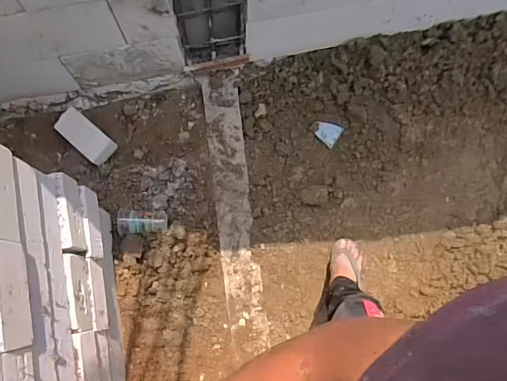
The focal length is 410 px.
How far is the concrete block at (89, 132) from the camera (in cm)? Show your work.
Endpoints: (61, 115), (109, 157)
True size ≈ 22.2 cm
Apparent size = √((109 - 61)² + (157 - 115)²) = 64 px
Depth = focal length × true size / apparent size = 410 × 22.2 / 64 = 142.2 cm
